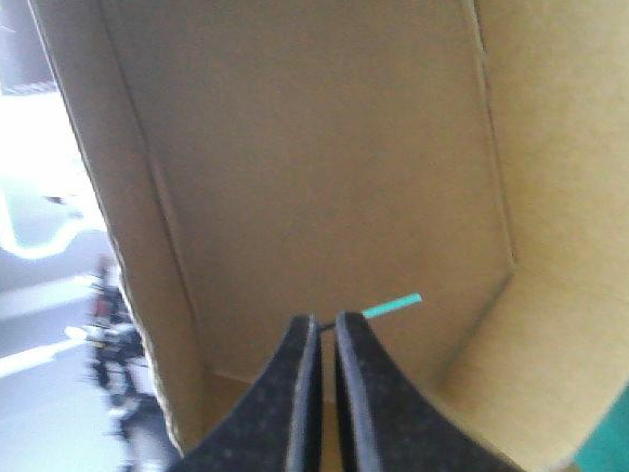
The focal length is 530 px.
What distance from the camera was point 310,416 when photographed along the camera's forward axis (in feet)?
0.28

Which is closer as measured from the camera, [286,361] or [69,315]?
[286,361]

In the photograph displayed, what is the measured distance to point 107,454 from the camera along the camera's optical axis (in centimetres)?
287.5

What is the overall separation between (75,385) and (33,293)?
93.0 centimetres

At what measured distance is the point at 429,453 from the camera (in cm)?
6.8

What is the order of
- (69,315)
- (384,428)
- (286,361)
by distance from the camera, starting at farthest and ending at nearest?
1. (69,315)
2. (286,361)
3. (384,428)

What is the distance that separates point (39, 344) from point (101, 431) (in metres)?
0.89

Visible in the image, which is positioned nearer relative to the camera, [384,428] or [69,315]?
[384,428]

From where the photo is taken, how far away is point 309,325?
11.0cm

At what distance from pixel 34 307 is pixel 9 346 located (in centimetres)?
32.6

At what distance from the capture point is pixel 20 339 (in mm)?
3576

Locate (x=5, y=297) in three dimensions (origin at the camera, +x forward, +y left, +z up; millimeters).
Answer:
(3800, 2139, -422)

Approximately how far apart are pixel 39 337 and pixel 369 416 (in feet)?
13.07

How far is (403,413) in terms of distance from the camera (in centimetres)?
7.9

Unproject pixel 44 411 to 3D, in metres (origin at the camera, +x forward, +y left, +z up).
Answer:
(3.127, 1.525, -0.995)

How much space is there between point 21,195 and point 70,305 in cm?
84.8

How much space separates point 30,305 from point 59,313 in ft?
0.69

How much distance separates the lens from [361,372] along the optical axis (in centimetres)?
9.1

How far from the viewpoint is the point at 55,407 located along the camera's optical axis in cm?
314.2

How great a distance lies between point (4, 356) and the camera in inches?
136.65

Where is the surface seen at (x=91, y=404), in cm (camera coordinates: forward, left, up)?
(313.8, 126.9, -95.8)

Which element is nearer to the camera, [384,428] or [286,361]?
[384,428]

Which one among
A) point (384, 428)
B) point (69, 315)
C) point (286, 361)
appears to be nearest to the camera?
point (384, 428)
